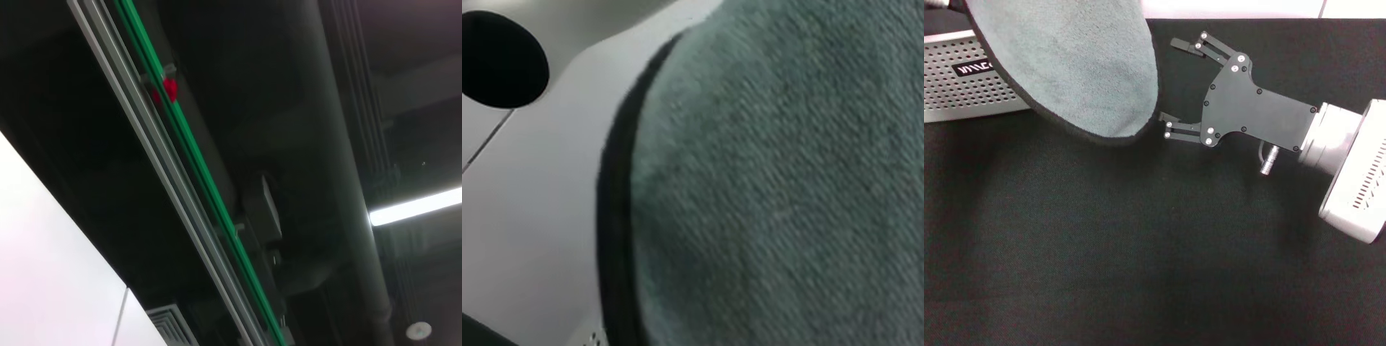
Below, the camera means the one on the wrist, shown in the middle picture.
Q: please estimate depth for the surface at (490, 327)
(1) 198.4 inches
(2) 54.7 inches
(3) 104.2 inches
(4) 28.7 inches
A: (4)
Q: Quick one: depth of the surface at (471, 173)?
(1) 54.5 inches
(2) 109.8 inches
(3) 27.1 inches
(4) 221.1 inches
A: (3)
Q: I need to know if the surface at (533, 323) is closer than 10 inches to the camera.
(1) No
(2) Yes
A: (1)
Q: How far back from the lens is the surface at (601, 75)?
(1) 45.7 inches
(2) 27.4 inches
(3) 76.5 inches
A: (2)
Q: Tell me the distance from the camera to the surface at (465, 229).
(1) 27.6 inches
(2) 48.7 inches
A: (1)
